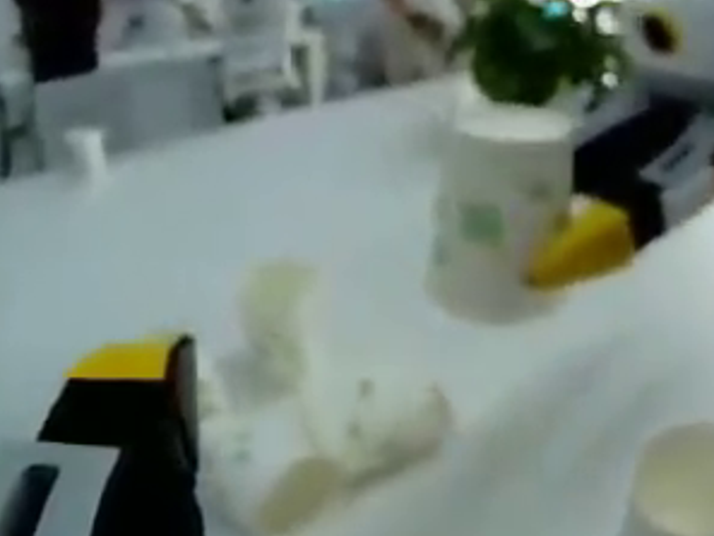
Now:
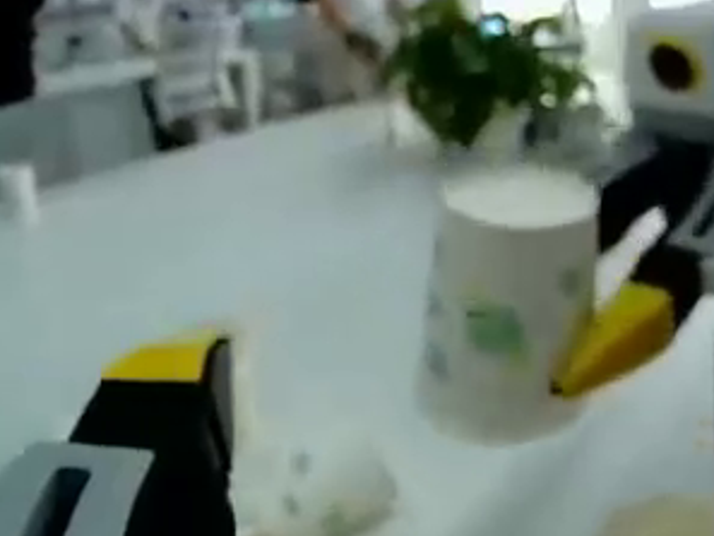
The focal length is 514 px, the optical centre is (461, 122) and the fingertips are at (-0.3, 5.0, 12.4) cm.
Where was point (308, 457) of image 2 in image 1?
[372, 385]
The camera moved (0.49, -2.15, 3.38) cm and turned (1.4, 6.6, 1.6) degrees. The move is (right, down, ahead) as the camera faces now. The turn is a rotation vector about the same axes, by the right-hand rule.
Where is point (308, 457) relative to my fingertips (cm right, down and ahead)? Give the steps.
Same point in image 1: (372, 385)
Lens distortion: too large to triangulate
Estimated depth ≈ 23.8 cm
Right of the camera ≈ -8.7 cm
Down from the camera ≈ 19.2 cm
Offset = (right, down, depth) − fingertips = (-8.7, 19.2, 23.8) − (-0.3, 5.0, 12.4) = (-8.4, 14.2, 11.4) cm
Between the fingers? no
